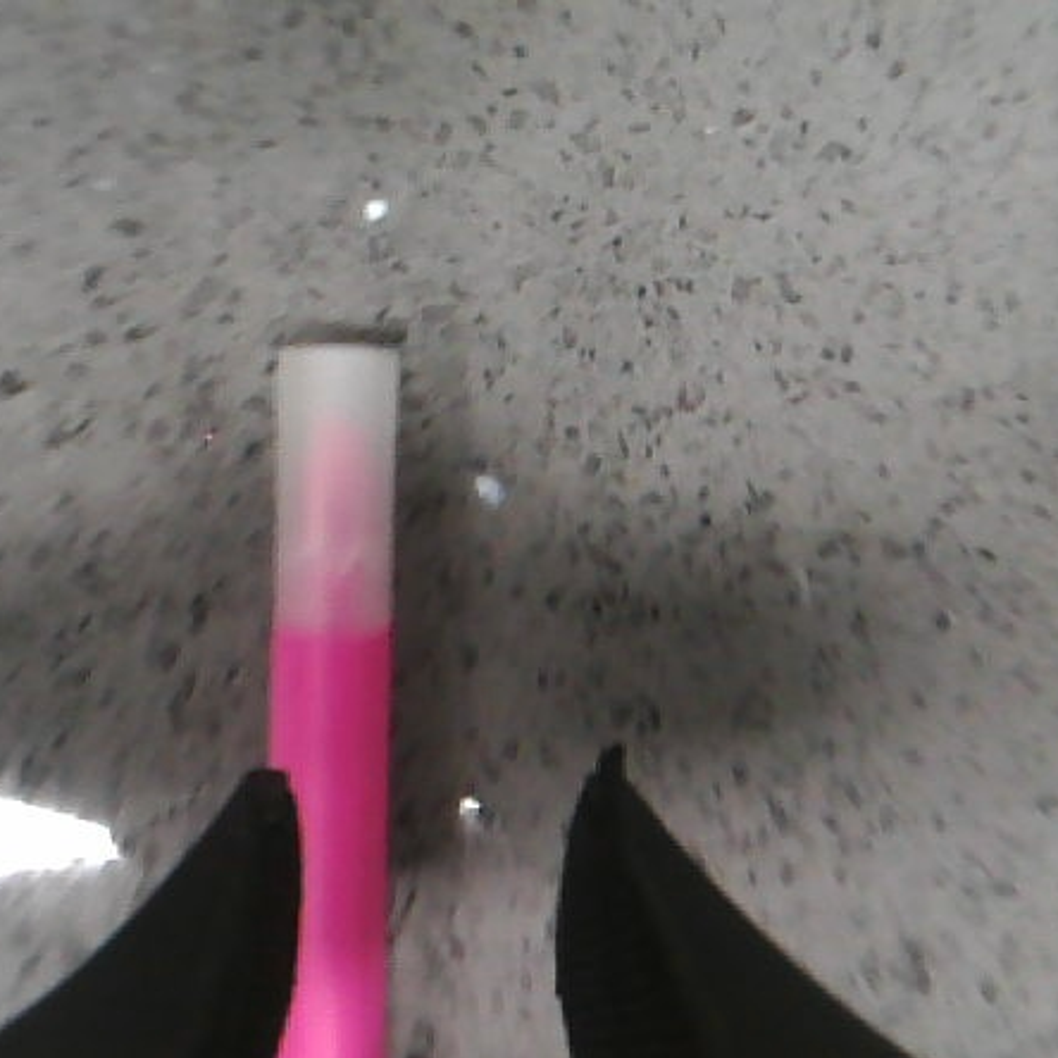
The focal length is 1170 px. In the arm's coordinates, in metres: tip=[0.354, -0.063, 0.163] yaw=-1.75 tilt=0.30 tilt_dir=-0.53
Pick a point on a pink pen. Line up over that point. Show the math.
Pink pen: at (337, 391)
Spot straight below the gripper: (402, 758)
Offset right in the image ≈ -0.011 m
Offset up in the image ≈ 0.047 m
Image right, in the arm's axes = (cos(yaw), sin(yaw)) = (cos(-1.75), sin(-1.75)) = (-0.178, -0.984)
Image up, in the arm's axes = (-sin(yaw), cos(yaw)) = (0.984, -0.178)
Move = offset right · image right + offset up · image up = -0.011 · (-0.178, -0.984) + 0.047 · (0.984, -0.178) = (0.048, 0.002) m
Target = tip + move = (0.354, -0.063) + (0.048, 0.002) = (0.402, -0.061) m
Distance to move = √(0.048² + 0.002²) = 0.048 m
Already lined up (within 0.02 m)? 0.048 ≥ 0.02, so no
